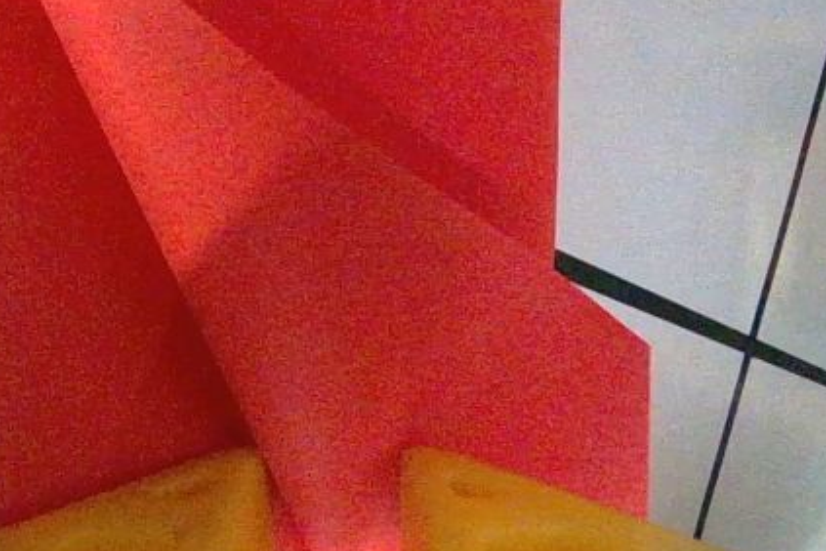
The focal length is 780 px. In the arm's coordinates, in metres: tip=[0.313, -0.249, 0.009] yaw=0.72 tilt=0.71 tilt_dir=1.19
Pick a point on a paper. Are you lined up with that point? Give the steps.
Paper: at (147, 92)
Spot straight below the gripper: (326, 481)
Error right in the image ≈ -0.021 m
Error up in the image ≈ 0.047 m
Image right, in the arm's axes = (cos(yaw), sin(yaw)) = (cos(0.72), sin(0.72)) = (0.752, 0.659)
Image up, in the arm's axes = (-sin(yaw), cos(yaw)) = (-0.659, 0.752)
Move = error right · image right + error up · image up = -0.021 · (0.752, 0.659) + 0.047 · (-0.659, 0.752) = (-0.047, 0.022) m
Goal = tip + move = (0.313, -0.249) + (-0.047, 0.022) = (0.266, -0.227) m
Length of the move = √((-0.047)² + 0.022²) = 0.052 m
Lined up (within 0.02 m)? 0.052 ≥ 0.02, so no
